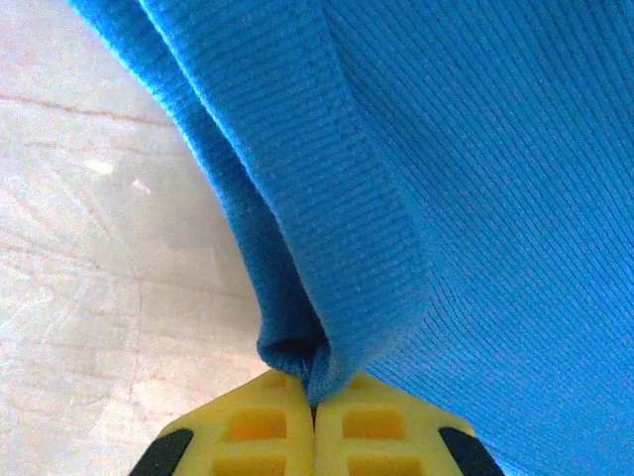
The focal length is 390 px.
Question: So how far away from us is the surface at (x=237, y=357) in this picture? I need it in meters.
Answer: 0.105 meters

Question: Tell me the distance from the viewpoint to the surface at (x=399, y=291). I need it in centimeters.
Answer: 7.4 centimeters

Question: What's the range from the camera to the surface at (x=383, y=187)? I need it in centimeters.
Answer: 7.0 centimeters

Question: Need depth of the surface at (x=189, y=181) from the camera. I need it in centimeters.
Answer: 7.8 centimeters

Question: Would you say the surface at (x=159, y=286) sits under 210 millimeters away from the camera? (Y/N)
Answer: Y

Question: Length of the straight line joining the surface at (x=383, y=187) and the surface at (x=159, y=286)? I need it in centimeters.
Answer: 5.6 centimeters

